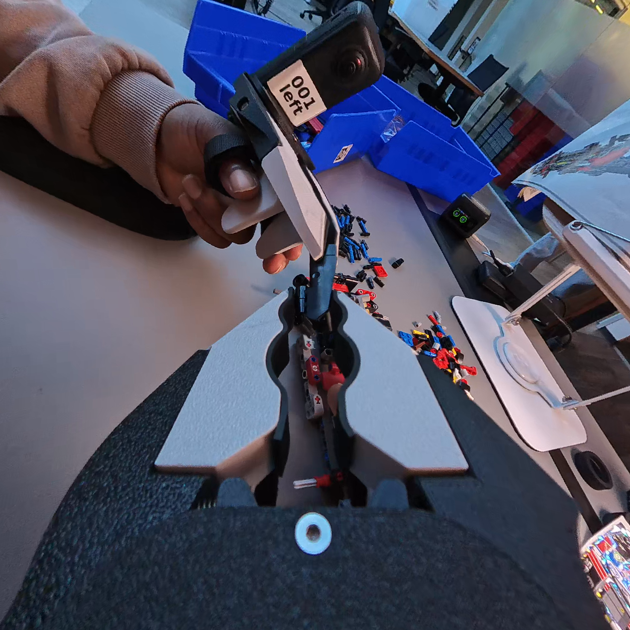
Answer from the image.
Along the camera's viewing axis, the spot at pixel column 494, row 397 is 0.371 meters out.
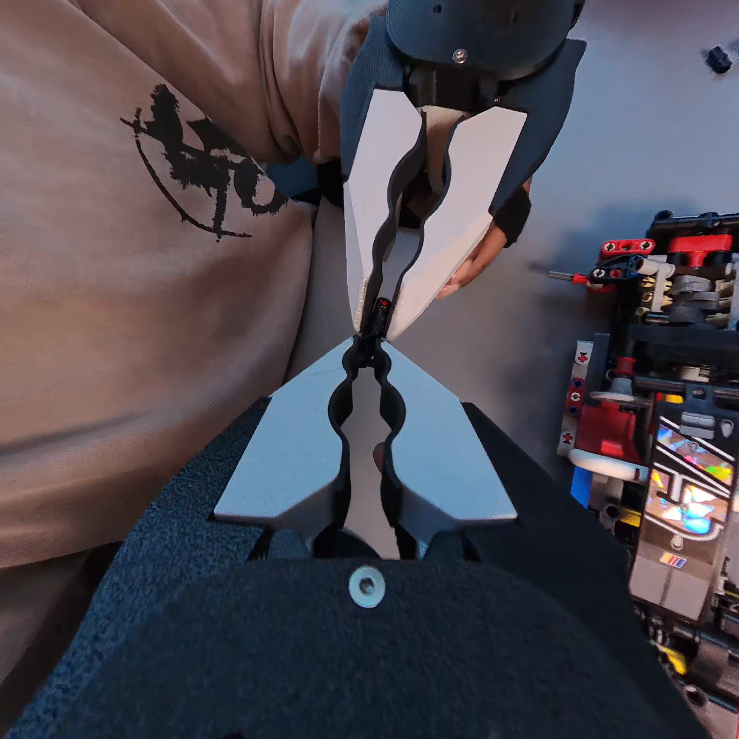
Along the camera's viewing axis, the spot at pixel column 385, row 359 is 0.118 meters out.
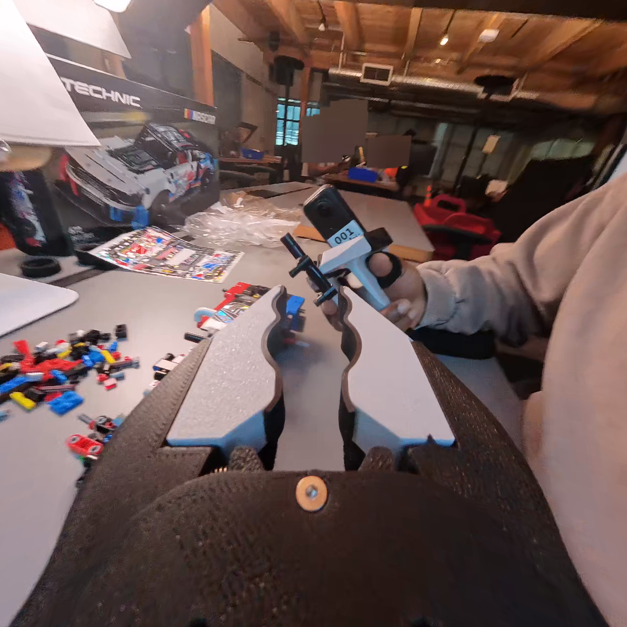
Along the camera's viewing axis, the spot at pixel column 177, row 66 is 3.451 meters out.
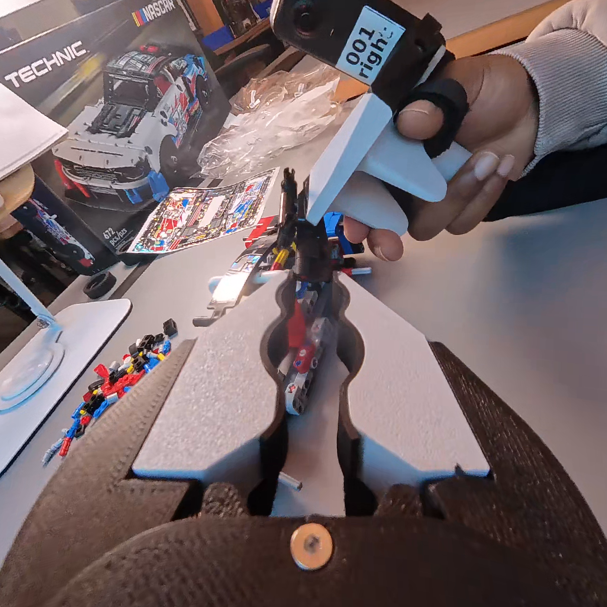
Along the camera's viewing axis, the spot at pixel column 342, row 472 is 0.177 meters out.
